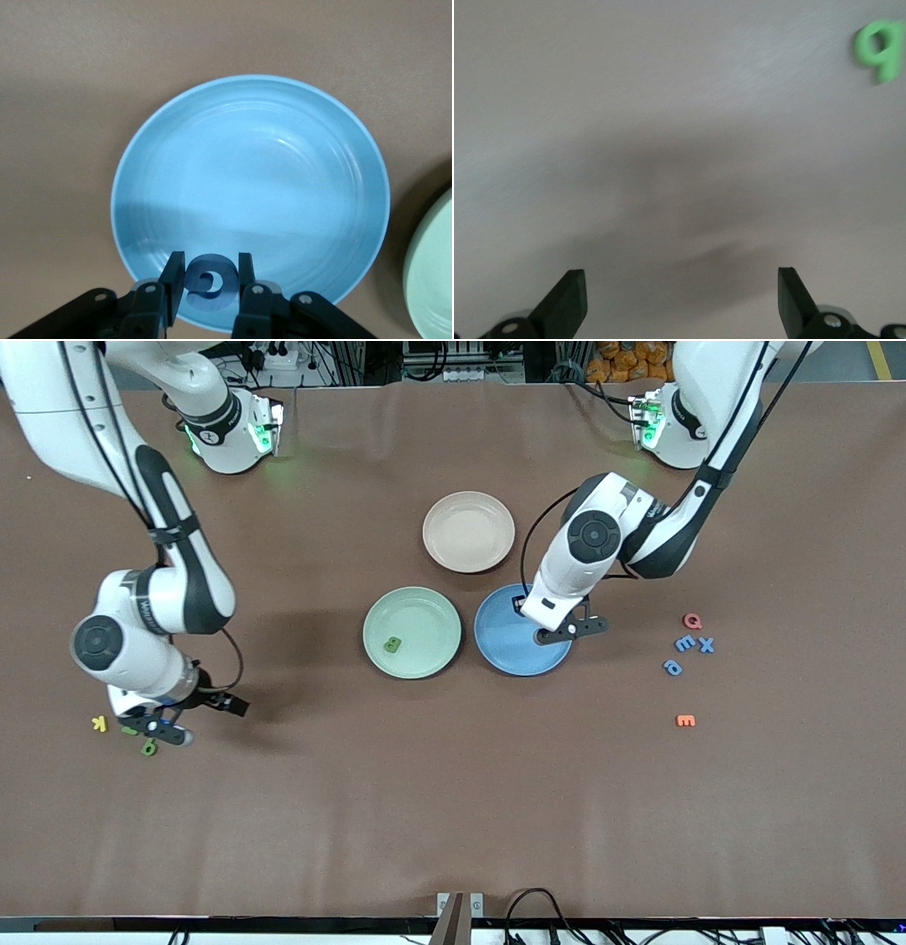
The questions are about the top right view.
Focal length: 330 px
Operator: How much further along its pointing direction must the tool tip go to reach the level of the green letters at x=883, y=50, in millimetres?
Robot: 38
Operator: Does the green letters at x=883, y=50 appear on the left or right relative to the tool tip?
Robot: right
